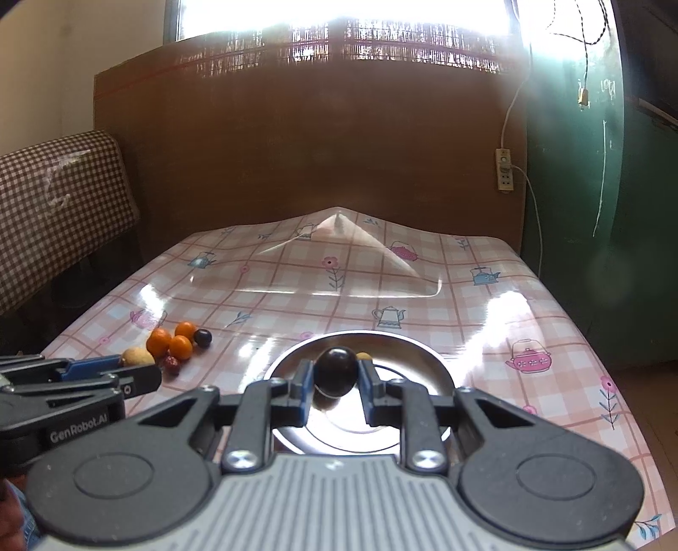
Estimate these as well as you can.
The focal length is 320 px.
[request] Report the point-to-point distance between the spot at pixel x=482, y=427 and the spot at pixel x=609, y=244. I need it in inches. Use a full sentence.
[reply] Going straight from the spot at pixel x=482, y=427 to the spot at pixel x=609, y=244 covers 28.5 in.
[request] Distance of the spot at pixel x=170, y=96 from the lens? I need it in inches. Use a full sentence.
[reply] From the look of it, the spot at pixel x=170, y=96 is 34.8 in from the camera.
[request] please estimate depth for the spot at pixel x=609, y=244
I need it in inches. Use a full sentence.
[reply] The distance between the lens and the spot at pixel x=609, y=244 is 19.7 in.
[request] What's the range from the camera to the spot at pixel x=425, y=373? I need it in inches. Use a full sentence.
[reply] The spot at pixel x=425, y=373 lies at roughly 12.7 in from the camera.
